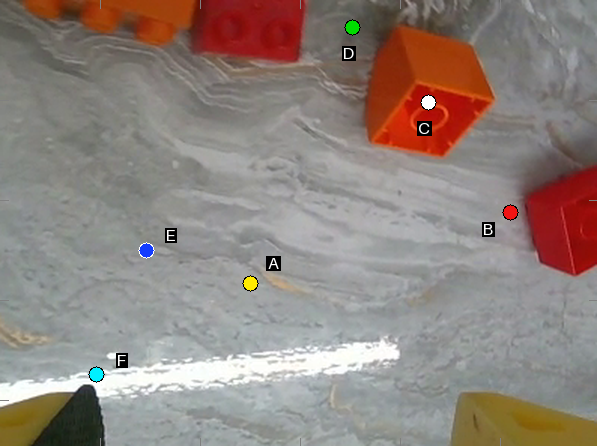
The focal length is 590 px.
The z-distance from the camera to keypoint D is 21 centimeters.
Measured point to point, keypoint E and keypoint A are 4 centimeters apart.
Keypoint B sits 25 centimeters from the camera.
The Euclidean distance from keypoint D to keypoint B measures 10 centimeters.
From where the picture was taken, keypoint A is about 22 centimeters away.
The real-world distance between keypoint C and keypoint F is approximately 15 centimeters.
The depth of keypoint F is 20 centimeters.
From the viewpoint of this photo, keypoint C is 20 centimeters away.
